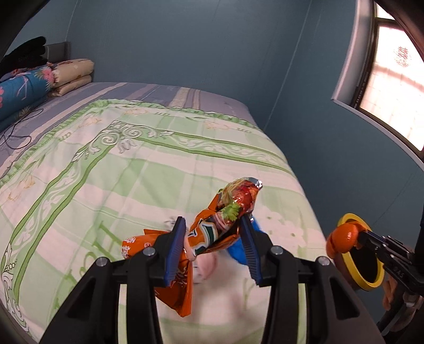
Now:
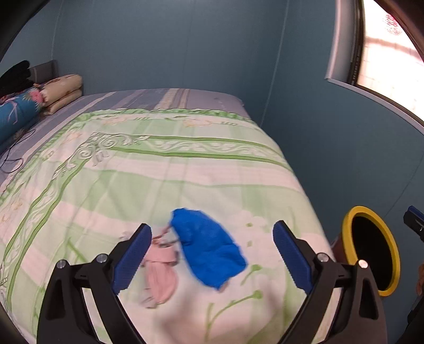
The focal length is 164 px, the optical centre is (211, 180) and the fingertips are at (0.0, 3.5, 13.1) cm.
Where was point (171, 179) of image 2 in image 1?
[201, 174]
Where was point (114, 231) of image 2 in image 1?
[153, 216]
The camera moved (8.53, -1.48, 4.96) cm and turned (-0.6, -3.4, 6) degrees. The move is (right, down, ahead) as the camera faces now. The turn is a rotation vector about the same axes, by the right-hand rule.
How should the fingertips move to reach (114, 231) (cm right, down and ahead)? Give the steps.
Match in image 1: (153, 216)
Lens distortion: too large to triangulate
Estimated depth ≈ 23.4 cm
Right of the camera ≈ -16.8 cm
Down from the camera ≈ 8.8 cm
Offset = (right, down, depth) - fingertips = (-16.8, 8.8, 23.4) - (0.0, 3.5, 13.1) = (-16.8, 5.3, 10.3) cm
If I closed now, would that point be between the fingertips? no
